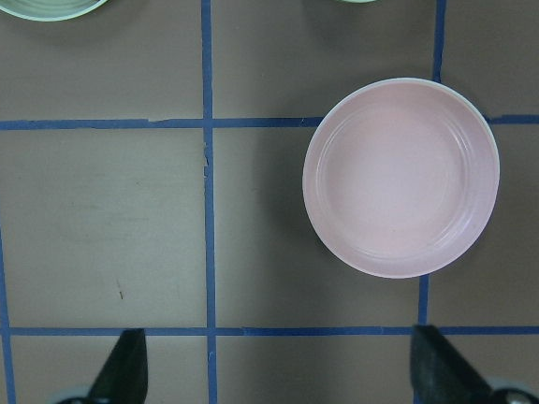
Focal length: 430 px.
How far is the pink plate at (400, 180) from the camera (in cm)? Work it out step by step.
True span ≈ 20.8 cm
Opposite edges: (401, 79), (401, 277)
Span in the image = 277 − 79 = 198 px
Distance = focal length × true span ÷ span in the image = 430 × 20.8 ÷ 198 = 45.2 cm
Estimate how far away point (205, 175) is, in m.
0.478
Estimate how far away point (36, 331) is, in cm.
50.9
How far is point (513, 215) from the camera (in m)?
0.478
